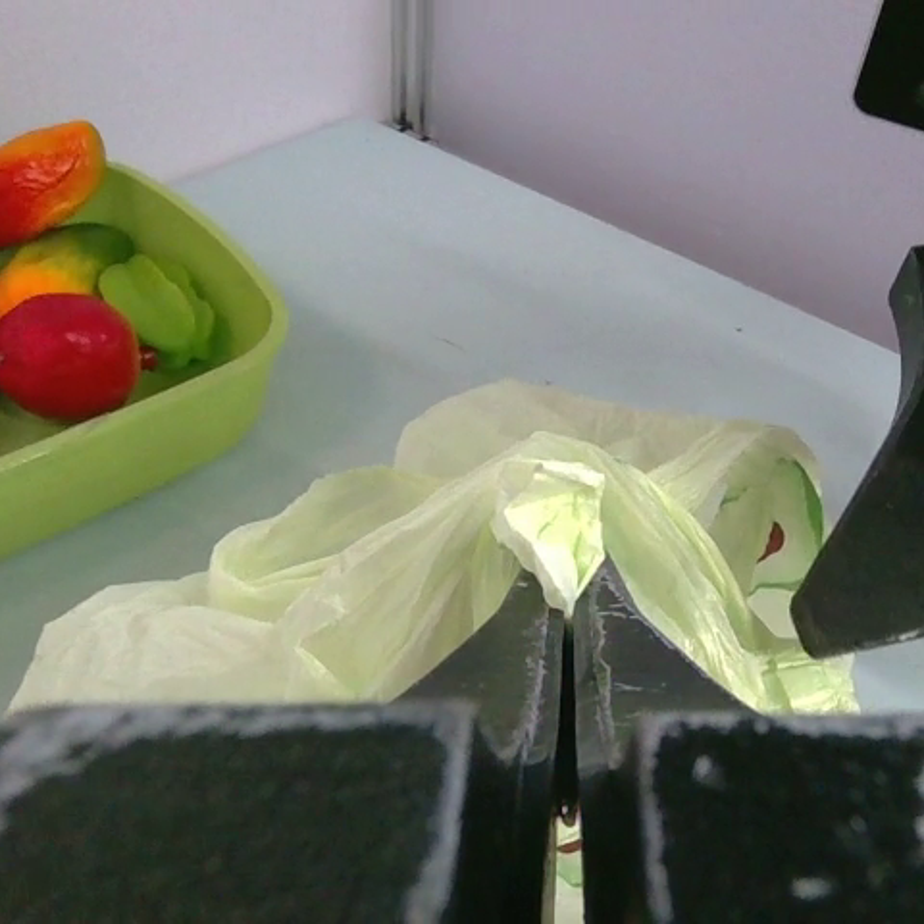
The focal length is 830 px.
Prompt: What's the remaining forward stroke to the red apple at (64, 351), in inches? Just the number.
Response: 10.1

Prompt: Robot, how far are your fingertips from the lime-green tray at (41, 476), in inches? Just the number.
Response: 13.8

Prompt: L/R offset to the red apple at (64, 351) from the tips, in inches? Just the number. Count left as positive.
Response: 11.1

